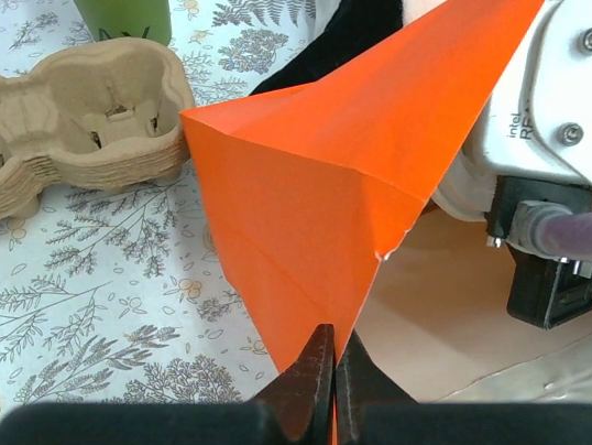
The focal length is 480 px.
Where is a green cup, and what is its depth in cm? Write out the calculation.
Location: (110, 22)
Opposite edges: (85, 22), (171, 22)
Apparent span = 171 - 85 = 86 px
Actual span ≈ 6.8 cm
Depth = focal length * actual span / apparent span = 480 * 6.8 / 86 = 38.0 cm
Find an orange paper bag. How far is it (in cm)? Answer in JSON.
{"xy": [324, 154], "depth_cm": 13.6}
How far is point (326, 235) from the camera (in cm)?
13.7
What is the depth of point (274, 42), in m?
0.461
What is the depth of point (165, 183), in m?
0.382
